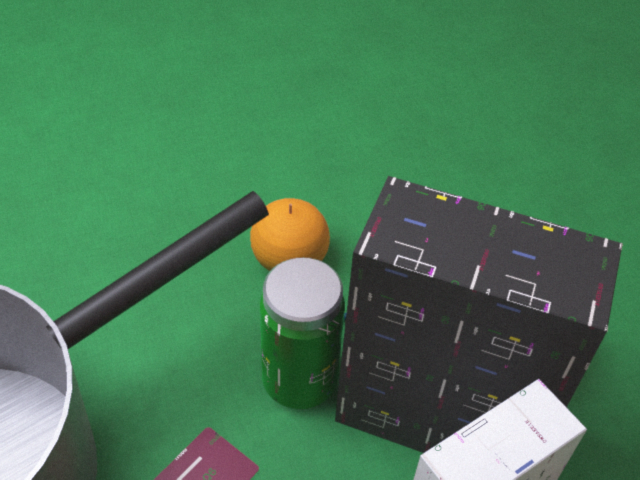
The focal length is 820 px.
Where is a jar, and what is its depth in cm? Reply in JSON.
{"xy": [301, 332], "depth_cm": 56.7}
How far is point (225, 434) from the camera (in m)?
0.631
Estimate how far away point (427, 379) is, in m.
0.553
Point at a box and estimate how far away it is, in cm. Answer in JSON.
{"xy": [464, 312], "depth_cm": 48.8}
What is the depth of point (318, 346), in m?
0.579
